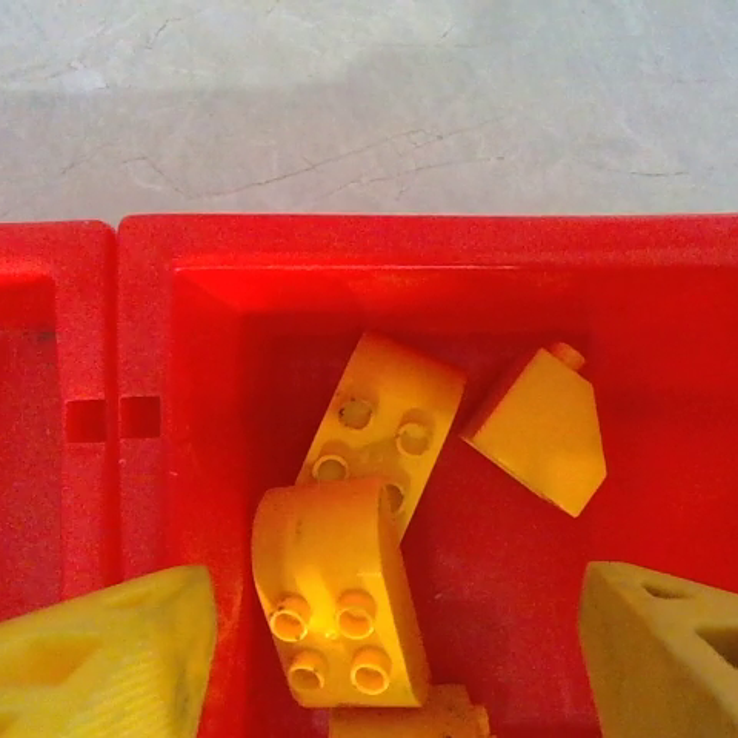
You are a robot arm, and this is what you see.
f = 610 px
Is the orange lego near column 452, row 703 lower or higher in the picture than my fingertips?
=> lower
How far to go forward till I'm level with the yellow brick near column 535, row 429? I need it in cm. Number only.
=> 5.7
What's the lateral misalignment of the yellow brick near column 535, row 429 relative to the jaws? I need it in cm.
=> right 3.4
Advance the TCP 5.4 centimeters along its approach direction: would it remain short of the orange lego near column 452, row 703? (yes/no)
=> no
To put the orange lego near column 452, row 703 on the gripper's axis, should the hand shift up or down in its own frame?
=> down
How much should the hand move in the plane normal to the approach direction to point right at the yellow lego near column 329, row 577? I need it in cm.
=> left 1.5, down 3.2
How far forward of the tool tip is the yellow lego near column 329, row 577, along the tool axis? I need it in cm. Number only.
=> 3.6
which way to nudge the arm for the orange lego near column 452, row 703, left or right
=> right
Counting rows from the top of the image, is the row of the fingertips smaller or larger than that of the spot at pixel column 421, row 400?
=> larger
